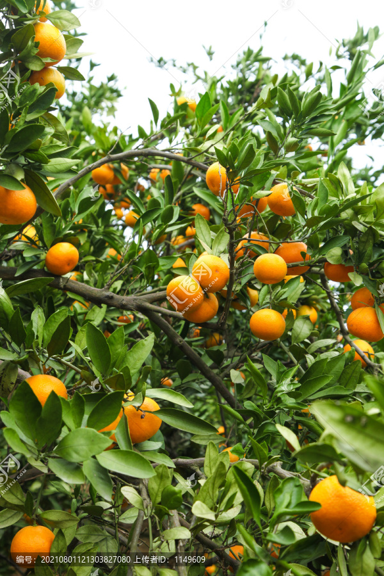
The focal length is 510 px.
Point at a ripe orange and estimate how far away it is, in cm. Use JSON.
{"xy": [342, 511], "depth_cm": 48.1}
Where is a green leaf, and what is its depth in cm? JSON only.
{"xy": [248, 493], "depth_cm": 51.0}
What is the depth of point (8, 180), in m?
0.648
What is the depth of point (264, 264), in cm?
73.6
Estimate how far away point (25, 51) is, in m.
0.720
